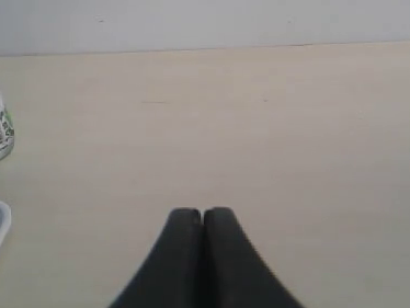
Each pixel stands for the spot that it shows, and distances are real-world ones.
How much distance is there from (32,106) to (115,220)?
211 millimetres

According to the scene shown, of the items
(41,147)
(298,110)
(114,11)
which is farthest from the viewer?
(114,11)

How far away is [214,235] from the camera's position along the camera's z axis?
10.4 cm

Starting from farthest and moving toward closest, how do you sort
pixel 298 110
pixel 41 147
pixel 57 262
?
1. pixel 298 110
2. pixel 41 147
3. pixel 57 262

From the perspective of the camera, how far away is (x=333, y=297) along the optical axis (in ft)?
1.195

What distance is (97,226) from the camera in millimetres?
418

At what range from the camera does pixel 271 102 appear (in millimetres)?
573

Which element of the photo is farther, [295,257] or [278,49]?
[278,49]

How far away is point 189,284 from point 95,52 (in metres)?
0.639

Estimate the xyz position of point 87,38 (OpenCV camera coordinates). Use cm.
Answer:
(-15.2, -14.8, 68.4)

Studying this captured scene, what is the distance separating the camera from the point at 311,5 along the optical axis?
66.2 cm

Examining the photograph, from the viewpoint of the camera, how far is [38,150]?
503 millimetres

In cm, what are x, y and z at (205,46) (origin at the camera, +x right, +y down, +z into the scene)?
(0.1, -14.0, 69.4)

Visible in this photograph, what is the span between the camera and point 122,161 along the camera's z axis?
0.487 meters

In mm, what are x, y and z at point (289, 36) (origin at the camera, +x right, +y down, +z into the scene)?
(109, -151, 689)

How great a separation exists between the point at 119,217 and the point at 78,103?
0.194 m

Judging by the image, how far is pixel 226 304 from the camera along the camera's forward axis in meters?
0.082

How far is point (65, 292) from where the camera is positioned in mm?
368

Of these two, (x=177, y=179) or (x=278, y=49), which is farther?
(x=278, y=49)

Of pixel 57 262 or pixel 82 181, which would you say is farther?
pixel 82 181

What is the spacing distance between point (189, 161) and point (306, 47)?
28.8 centimetres

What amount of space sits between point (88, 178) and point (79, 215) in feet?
0.156

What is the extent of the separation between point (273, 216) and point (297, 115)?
0.157m
